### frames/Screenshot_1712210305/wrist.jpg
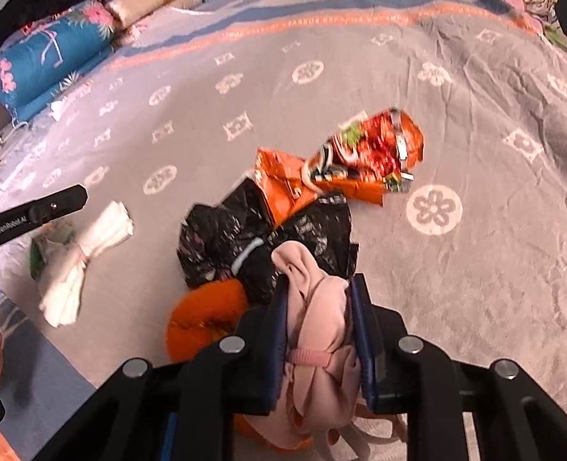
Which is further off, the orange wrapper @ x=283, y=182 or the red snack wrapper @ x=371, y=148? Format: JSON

{"estimate": "orange wrapper"}

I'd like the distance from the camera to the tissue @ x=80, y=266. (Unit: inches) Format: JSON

{"estimate_in": 11}

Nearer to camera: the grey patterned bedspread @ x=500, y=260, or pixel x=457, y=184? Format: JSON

{"estimate": "grey patterned bedspread @ x=500, y=260"}

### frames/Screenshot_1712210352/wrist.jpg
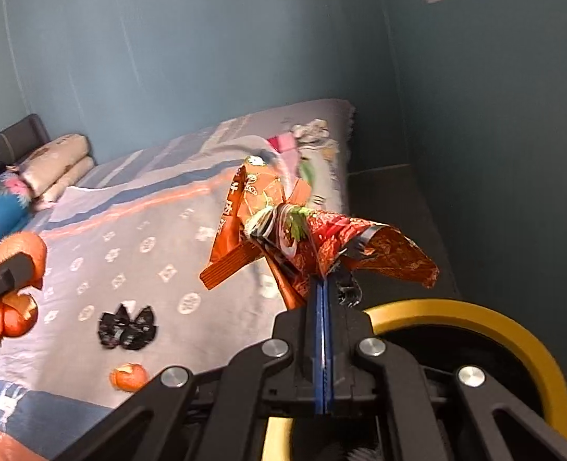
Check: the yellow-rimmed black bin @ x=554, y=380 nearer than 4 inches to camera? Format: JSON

{"estimate": false}

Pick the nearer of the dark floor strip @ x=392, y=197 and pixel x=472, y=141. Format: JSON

{"estimate": "pixel x=472, y=141"}

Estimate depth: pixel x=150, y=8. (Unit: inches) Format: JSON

{"estimate_in": 55}

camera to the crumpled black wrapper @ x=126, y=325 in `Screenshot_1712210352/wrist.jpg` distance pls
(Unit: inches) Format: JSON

{"estimate_in": 19}

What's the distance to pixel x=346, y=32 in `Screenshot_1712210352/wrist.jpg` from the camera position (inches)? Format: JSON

{"estimate_in": 53}

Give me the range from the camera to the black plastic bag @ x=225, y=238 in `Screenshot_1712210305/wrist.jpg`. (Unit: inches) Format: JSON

{"estimate_in": 8}

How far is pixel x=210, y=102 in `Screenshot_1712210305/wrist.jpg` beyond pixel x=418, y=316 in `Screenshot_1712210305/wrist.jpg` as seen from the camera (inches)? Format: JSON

{"estimate_in": 10}

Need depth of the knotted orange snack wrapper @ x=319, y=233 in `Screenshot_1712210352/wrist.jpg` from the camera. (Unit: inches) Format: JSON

{"estimate_in": 5}

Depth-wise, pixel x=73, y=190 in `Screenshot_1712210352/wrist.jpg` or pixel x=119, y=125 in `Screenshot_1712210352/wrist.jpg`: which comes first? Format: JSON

{"estimate": "pixel x=73, y=190 in `Screenshot_1712210352/wrist.jpg`"}

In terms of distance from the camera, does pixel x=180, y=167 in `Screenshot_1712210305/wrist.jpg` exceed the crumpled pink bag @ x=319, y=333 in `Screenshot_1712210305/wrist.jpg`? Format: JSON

{"estimate": true}

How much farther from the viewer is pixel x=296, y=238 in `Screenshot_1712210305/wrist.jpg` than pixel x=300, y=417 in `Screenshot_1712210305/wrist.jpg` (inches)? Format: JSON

{"estimate_in": 5}

